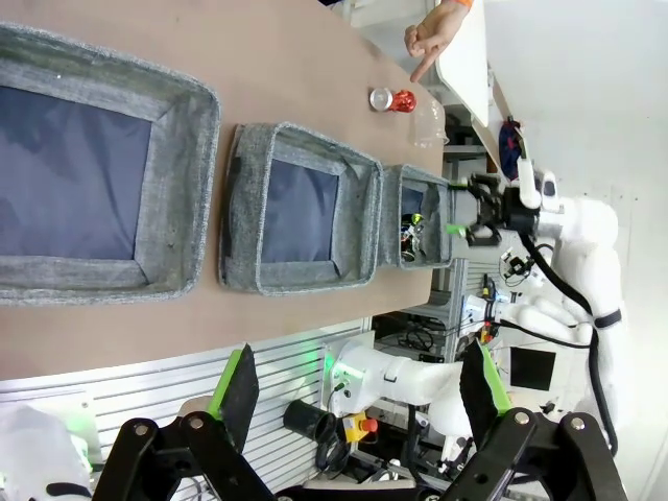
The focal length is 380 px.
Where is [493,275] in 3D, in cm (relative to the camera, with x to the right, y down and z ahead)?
(107.8, 12.8, 250.4)

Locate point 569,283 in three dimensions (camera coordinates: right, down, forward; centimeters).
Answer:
(41.7, 4.8, 59.9)

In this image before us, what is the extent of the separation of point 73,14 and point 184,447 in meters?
0.441

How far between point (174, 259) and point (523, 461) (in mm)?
392

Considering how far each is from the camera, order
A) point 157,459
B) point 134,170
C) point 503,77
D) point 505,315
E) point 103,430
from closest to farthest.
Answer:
point 157,459 < point 134,170 < point 103,430 < point 505,315 < point 503,77

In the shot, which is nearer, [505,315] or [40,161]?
[40,161]

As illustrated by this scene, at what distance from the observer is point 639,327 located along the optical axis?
8.375ft

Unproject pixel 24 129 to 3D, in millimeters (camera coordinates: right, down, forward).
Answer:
(-307, -124, 262)

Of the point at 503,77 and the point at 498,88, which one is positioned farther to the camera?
the point at 503,77

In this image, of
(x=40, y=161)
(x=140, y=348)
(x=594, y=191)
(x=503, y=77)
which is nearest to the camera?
(x=40, y=161)

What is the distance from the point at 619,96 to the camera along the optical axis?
222.0 centimetres

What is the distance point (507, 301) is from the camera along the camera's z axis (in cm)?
234.2

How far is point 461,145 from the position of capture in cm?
311.1

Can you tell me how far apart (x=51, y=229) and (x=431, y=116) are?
96.4 centimetres

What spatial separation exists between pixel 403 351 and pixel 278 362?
148.8 centimetres

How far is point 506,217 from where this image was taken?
621 mm

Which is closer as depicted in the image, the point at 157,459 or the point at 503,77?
the point at 157,459

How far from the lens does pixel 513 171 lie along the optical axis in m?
2.534

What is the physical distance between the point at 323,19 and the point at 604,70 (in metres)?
2.524

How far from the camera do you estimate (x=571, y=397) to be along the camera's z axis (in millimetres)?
2917

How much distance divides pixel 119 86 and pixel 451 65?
43.23 inches

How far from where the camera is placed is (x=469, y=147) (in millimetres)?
3016

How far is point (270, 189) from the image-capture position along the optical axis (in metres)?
0.549
